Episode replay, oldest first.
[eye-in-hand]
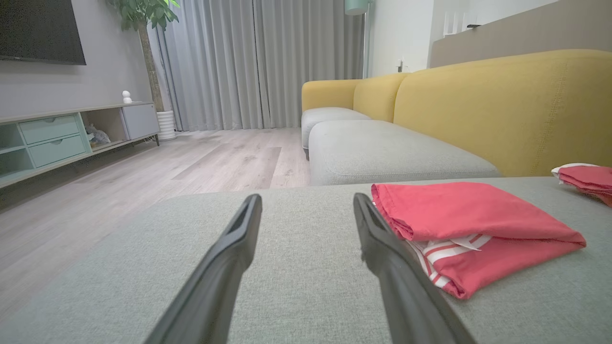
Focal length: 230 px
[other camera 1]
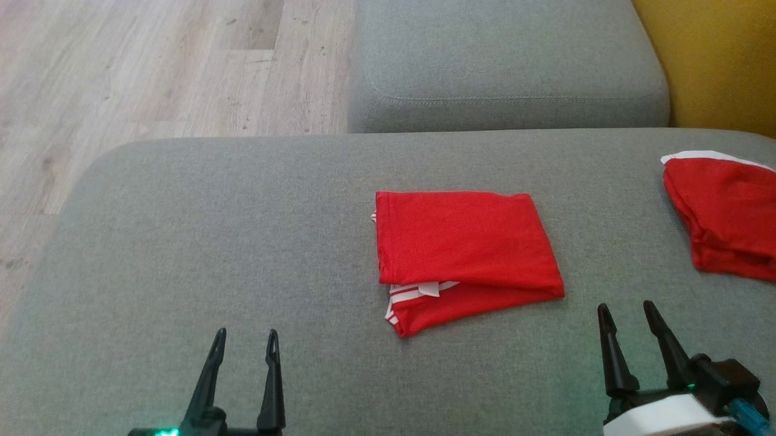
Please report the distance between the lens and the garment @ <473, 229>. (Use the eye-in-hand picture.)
About 0.25 meters from the camera.

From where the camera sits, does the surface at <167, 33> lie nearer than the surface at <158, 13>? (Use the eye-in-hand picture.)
Nope.

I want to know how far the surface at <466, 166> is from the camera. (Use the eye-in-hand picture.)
Roughly 0.69 meters.

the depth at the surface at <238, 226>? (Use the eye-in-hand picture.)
Roughly 0.09 meters.

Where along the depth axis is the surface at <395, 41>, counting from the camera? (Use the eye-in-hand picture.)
Somewhere near 2.26 meters.

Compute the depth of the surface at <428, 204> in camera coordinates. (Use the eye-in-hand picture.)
Roughly 0.31 meters from the viewpoint.

